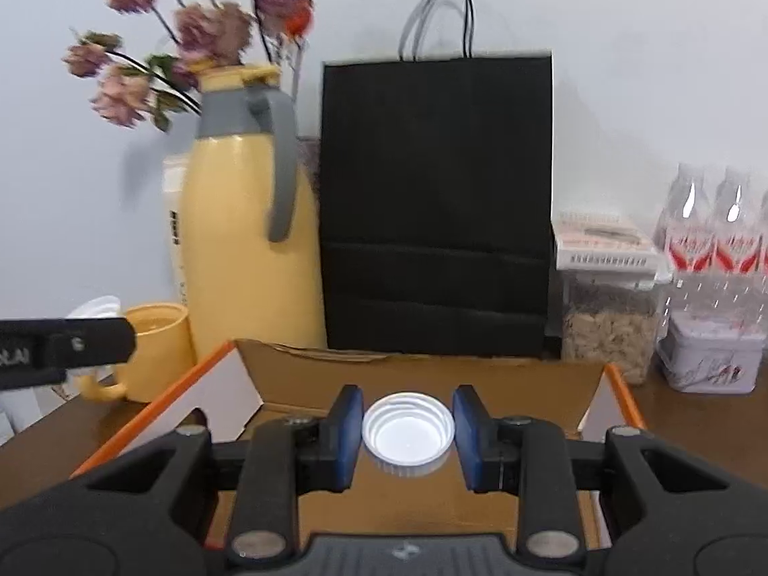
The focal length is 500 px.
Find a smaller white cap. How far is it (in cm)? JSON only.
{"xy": [409, 430], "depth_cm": 11.9}
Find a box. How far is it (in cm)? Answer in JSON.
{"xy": [306, 383], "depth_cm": 43.2}
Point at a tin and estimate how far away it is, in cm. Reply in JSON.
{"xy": [713, 350], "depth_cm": 43.7}
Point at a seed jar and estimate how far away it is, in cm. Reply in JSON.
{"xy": [609, 326], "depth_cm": 47.2}
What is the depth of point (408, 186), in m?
0.52
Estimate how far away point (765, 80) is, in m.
0.46
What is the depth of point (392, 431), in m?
0.12
